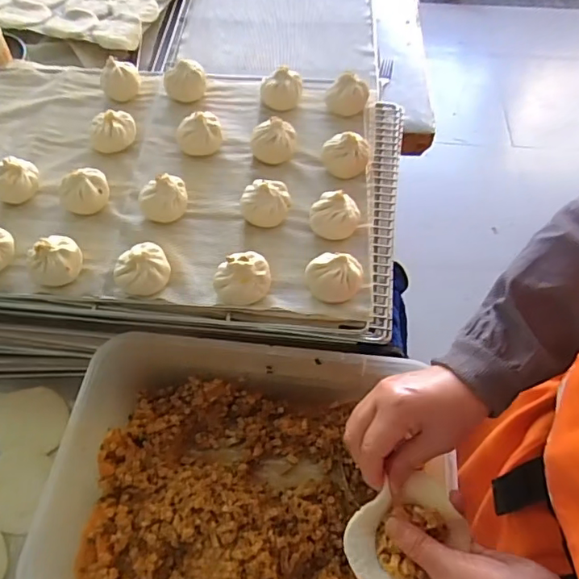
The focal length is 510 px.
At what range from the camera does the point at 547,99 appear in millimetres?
2228

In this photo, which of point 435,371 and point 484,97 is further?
point 484,97

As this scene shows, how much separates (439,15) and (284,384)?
7.774ft

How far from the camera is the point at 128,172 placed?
66.2 centimetres

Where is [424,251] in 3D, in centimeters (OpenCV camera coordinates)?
(46.6, -13.2, 177.0)

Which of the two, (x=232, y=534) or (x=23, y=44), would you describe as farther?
(x=23, y=44)

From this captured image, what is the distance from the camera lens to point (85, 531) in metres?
0.539

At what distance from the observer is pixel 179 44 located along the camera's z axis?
1.001m

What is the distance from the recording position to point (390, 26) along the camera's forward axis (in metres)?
1.087

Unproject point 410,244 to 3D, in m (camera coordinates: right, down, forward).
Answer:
(0.417, -0.155, 1.776)

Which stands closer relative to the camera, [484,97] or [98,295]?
[98,295]

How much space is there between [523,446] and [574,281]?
6.31 inches

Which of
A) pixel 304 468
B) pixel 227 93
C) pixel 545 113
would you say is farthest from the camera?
pixel 545 113

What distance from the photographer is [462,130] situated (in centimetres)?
203.6

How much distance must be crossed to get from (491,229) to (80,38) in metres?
1.415

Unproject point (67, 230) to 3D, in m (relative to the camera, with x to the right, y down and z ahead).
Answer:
(-0.266, -0.071, 0.614)

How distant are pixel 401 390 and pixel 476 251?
1.487 m

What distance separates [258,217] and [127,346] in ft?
0.679

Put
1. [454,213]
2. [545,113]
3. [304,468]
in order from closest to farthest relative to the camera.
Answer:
[304,468] < [454,213] < [545,113]

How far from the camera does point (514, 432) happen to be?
0.490 meters

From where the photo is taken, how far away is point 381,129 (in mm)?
733

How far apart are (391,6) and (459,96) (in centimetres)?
117.0

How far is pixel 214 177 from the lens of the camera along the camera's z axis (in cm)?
66.8
